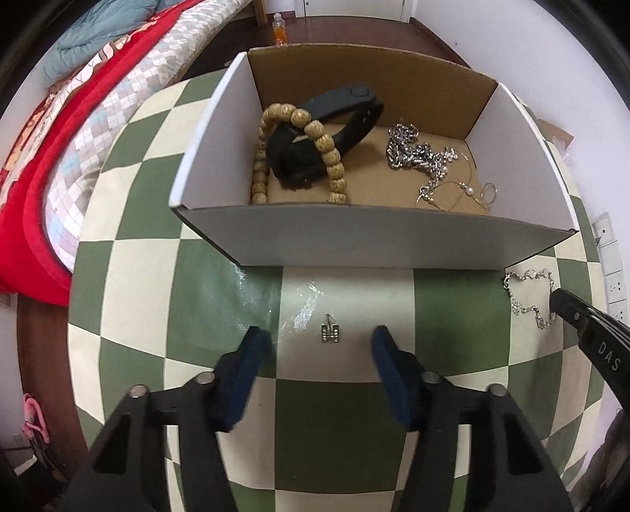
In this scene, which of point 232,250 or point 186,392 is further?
point 232,250

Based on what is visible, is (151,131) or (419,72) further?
(151,131)

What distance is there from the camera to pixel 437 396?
6.4 cm

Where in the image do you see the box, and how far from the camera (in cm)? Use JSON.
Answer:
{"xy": [370, 240], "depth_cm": 9.4}

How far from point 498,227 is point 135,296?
21.1cm

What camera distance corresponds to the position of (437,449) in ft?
0.146

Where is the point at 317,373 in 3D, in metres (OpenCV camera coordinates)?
(0.000, 0.057, 0.121)

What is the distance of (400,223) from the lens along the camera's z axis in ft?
0.253

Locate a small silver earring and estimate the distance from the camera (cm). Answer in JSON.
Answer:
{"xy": [330, 334], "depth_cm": 12.6}

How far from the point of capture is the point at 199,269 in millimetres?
138

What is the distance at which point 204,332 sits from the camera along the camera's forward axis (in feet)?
0.421

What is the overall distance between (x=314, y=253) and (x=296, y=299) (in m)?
0.032

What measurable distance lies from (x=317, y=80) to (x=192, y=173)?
4.39 inches

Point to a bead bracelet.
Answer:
(315, 134)

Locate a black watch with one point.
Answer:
(335, 118)

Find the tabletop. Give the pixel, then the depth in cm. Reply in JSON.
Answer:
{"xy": [343, 425], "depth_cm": 11.3}

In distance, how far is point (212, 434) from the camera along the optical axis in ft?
0.167

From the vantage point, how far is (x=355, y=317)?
5.05 inches

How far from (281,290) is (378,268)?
0.057 metres

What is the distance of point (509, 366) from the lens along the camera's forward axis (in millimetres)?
114

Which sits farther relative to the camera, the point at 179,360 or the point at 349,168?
the point at 349,168

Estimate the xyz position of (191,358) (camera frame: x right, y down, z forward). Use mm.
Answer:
(-76, 55, 124)
